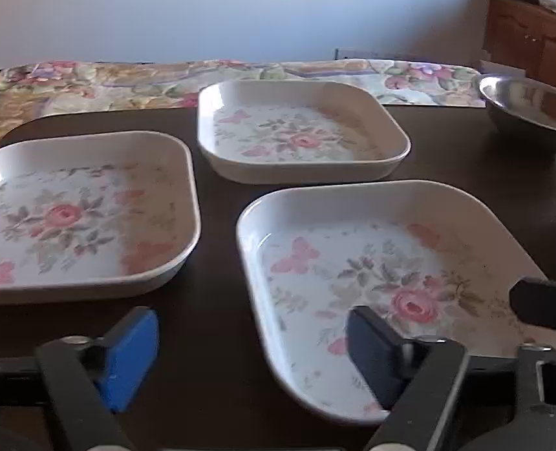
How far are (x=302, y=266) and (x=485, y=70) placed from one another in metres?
2.079

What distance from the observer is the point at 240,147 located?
0.354 m

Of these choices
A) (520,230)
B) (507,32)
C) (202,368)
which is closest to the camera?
(202,368)

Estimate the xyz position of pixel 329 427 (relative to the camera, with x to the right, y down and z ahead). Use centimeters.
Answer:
(2.1, 8.0, 17.8)

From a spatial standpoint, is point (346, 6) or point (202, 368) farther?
point (346, 6)

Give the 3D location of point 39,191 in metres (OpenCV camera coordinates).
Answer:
(-0.158, -0.022, 0.293)

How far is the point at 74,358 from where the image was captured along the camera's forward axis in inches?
3.51

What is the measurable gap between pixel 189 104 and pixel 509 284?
98.5 centimetres

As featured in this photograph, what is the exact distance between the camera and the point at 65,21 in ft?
6.089

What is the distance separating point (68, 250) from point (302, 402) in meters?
0.158

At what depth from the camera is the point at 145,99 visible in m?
1.125

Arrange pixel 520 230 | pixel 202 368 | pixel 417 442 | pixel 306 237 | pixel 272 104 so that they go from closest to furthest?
pixel 417 442 → pixel 202 368 → pixel 306 237 → pixel 520 230 → pixel 272 104

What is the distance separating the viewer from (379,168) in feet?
1.043

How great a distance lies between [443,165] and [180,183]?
20.2 centimetres

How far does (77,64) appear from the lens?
1.275 m

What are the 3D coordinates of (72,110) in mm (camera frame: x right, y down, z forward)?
(-478, -265, 1028)

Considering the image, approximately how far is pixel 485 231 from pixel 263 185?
0.145 metres

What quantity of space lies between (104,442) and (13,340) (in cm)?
17.0

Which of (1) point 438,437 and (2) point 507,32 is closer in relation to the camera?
(1) point 438,437

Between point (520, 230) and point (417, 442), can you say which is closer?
point (417, 442)

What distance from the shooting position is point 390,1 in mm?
2017

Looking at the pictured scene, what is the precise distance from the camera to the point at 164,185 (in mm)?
307

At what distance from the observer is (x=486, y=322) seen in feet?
0.735
